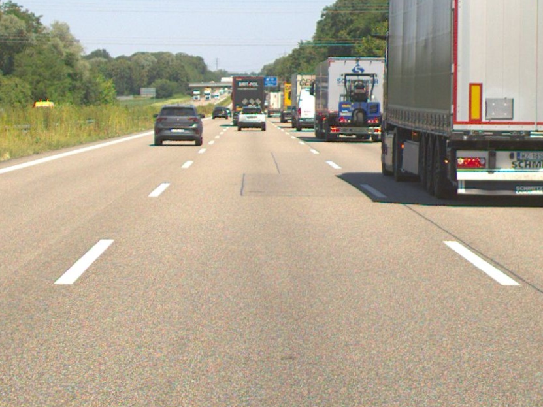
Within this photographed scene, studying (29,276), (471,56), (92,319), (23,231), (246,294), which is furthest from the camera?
(471,56)

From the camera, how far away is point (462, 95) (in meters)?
34.5

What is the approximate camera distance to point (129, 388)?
11979 millimetres

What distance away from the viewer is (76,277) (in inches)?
755

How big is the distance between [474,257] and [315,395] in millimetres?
10343

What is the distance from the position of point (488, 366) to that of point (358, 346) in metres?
1.30

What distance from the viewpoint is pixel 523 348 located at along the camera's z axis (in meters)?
14.2

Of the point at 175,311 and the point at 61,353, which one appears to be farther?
the point at 175,311

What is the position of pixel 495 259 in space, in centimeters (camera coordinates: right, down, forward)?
(217, 54, 2171)

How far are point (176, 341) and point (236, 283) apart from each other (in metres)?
4.52

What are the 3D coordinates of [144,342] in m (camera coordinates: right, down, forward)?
(-0.81, 0.87, 14.21)

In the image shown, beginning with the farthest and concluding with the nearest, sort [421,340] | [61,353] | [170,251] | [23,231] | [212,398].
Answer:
[23,231], [170,251], [421,340], [61,353], [212,398]

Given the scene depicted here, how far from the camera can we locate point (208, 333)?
1480 centimetres

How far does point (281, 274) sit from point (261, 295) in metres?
2.01

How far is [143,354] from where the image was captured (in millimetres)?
13691

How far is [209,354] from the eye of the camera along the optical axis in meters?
13.6

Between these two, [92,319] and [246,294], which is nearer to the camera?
[92,319]

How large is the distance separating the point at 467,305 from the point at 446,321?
1255 mm

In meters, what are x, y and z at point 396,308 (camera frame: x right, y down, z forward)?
(0.94, 0.77, 16.76)

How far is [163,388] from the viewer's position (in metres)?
12.0

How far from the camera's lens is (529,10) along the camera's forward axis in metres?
31.9

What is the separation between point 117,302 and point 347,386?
5090 millimetres

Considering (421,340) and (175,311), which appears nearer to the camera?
(421,340)
